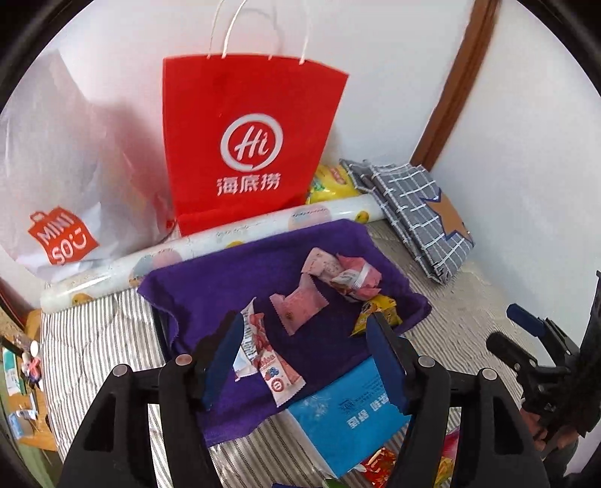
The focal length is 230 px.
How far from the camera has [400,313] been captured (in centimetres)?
31.6

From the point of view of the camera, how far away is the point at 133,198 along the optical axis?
0.24 m

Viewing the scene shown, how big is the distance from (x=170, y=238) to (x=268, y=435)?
321 mm

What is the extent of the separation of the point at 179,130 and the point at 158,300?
0.20m

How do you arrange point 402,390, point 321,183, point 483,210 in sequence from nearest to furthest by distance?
point 402,390, point 321,183, point 483,210

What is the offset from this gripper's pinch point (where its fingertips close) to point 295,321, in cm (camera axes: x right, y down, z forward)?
(-1.1, 4.4, 14.2)

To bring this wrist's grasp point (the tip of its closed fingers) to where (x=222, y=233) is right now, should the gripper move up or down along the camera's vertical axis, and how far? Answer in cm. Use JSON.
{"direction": "up", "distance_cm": 6.5}

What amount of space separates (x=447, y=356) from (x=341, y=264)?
0.23m

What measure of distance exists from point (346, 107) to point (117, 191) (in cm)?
44.3

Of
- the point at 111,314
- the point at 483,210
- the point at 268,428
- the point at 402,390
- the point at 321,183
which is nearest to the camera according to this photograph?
the point at 402,390

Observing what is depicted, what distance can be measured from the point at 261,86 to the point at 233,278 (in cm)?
25.3

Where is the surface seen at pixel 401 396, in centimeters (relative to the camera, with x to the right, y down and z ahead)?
(3.2, 4.7, 6.2)

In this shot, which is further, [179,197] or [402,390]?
[179,197]

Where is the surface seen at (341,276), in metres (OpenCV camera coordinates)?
(0.047, 0.026, 0.294)

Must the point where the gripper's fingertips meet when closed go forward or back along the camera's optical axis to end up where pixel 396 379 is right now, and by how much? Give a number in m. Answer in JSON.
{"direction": "back", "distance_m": 0.061}

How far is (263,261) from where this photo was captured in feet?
1.10

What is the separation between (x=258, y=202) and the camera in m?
0.36

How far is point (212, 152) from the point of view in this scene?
25.4 cm

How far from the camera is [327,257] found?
1.168 ft

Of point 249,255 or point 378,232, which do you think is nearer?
point 249,255

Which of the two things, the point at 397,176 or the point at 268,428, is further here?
the point at 397,176

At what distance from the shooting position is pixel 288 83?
22.0 cm

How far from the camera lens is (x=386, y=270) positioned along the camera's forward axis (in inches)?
13.58

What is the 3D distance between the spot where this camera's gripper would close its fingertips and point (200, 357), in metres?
0.07

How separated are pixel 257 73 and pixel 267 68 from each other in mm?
12

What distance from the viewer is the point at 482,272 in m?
0.47

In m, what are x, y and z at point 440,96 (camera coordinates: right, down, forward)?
(0.395, -0.468, 0.467)
